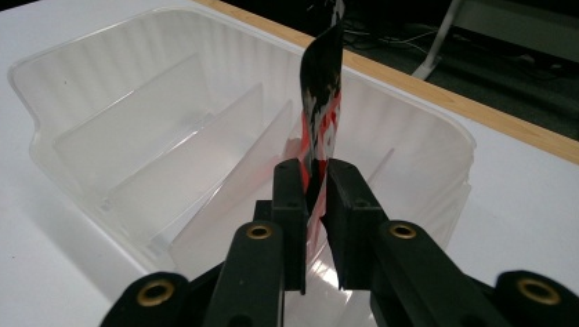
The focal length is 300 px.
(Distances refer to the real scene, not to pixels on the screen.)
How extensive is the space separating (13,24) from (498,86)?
1.86 metres

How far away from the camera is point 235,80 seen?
0.791 feet

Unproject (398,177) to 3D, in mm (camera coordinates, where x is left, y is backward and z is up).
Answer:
(-72, -200, -9)

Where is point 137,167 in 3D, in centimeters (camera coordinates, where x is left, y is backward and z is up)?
(12.1, -23.8, -0.3)

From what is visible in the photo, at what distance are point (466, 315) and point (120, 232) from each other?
0.706 feet

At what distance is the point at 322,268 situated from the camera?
0.649 ft

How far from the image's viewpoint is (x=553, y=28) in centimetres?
122.4

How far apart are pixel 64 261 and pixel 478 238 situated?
11.34 inches

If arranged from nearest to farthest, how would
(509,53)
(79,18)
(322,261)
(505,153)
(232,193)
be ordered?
1. (232,193)
2. (322,261)
3. (505,153)
4. (79,18)
5. (509,53)

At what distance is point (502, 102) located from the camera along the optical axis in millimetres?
1462

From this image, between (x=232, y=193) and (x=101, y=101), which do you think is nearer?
(x=232, y=193)

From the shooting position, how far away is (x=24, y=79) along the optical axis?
17.2 cm

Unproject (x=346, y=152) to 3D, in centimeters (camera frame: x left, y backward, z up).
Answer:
(-4.0, -21.5, 0.8)

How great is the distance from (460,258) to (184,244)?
0.614 feet

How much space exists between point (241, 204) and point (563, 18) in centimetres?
165.9

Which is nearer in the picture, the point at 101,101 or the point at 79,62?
the point at 79,62

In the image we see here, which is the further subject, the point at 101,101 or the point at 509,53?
the point at 509,53

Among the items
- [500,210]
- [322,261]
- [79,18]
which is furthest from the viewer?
[79,18]

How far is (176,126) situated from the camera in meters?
0.26

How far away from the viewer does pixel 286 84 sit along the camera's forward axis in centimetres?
21.2

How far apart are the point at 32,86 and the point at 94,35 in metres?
0.05

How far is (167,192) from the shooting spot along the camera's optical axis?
0.19m

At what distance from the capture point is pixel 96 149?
0.19 metres
